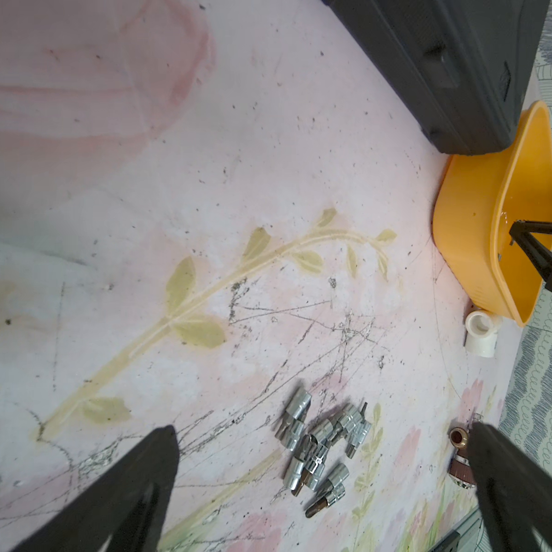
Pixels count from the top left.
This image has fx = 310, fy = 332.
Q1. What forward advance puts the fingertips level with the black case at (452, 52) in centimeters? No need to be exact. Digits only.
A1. 15

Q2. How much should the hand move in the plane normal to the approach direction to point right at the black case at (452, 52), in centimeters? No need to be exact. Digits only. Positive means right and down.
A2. [+8, -11]

